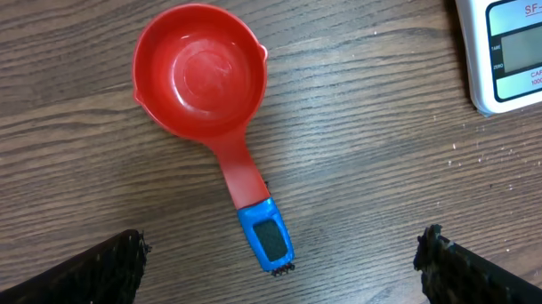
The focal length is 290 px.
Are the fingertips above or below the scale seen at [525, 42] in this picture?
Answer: The fingertips appear below the scale seen at [525, 42] in the picture.
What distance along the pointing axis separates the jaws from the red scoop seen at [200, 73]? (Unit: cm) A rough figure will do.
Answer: I'd say 9 centimeters.
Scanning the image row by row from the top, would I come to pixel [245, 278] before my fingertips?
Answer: No.
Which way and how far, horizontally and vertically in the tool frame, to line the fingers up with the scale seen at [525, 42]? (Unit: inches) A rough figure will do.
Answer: To line the gripper up with the scale seen at [525, 42] in its own frame, it should move 5 inches to the right and 2 inches up.
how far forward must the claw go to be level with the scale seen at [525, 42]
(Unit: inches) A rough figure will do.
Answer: Close to 4 inches.
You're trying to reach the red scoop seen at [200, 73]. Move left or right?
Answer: The red scoop seen at [200, 73]? left.
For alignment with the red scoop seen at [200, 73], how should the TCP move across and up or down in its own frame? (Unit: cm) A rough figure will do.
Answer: The gripper should go 5 centimeters to the left and 4 centimeters up.
